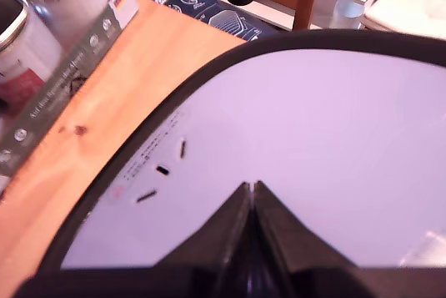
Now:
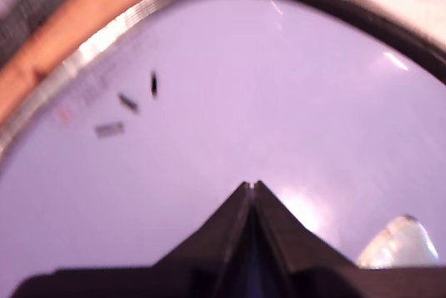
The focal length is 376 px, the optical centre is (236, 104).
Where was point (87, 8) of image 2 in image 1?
[120, 64]
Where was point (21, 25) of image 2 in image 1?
[64, 89]
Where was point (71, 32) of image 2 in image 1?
[108, 87]
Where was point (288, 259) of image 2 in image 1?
on the gripper
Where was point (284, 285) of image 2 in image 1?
on the gripper
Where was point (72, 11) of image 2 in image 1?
[107, 67]
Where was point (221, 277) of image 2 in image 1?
on the gripper
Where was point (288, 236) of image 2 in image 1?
on the gripper
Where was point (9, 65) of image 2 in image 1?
[53, 124]
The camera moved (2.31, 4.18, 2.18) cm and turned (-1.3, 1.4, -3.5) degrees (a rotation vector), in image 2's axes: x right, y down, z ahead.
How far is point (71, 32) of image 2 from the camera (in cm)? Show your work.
Match in image 1: (108, 87)
Lens distortion: small
With the camera's turn undone = (108, 87) rotated by (1.3, -1.4, 3.5) degrees = (99, 70)
Parallax in y = 70 - 32 = 38 px
Pixels from centre = 70 - 104 = -34 px
Depth = (focal length * move down - pixels from centre * move ahead) / parallax = (376 * 4.18 - (-34) * 2.18) / 38 = (1571.68 - (-74.12)) / 38 = 1645.8 / 38 = 43.3 cm
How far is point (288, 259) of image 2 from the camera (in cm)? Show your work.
Match in image 1: it moves with the camera, so can't triangulate
Depth ~ 8.2 cm
